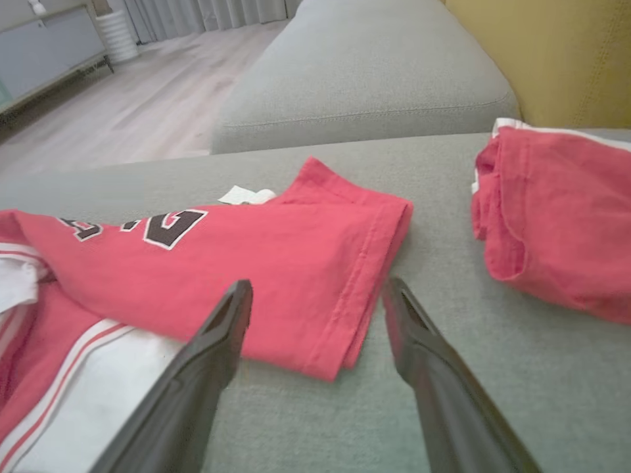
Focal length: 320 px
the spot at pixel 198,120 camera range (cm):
159.3
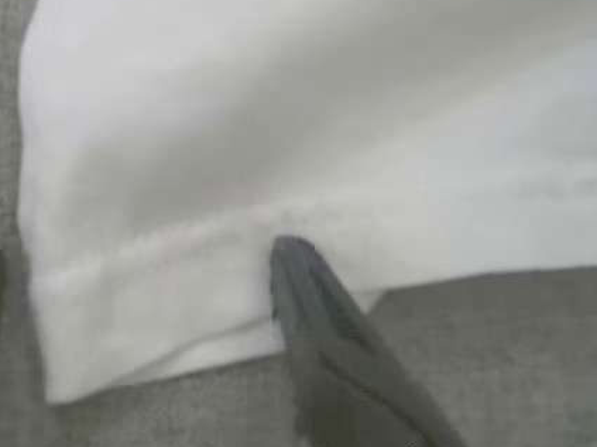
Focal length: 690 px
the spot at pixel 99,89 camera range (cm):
9.2
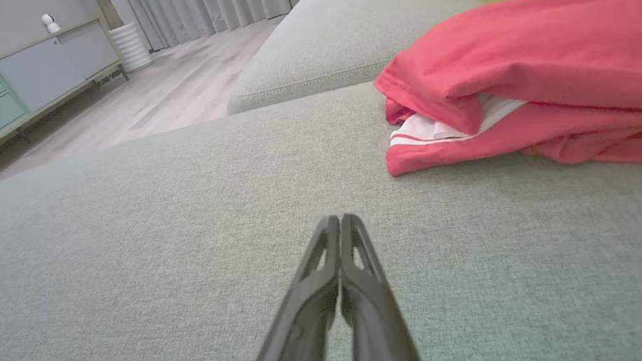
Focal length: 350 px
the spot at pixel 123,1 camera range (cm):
365.5
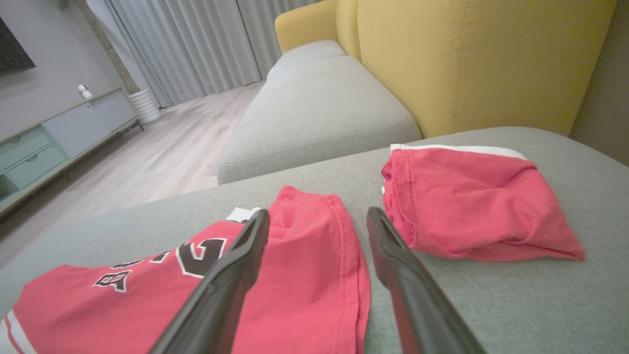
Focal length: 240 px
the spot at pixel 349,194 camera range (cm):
32.9
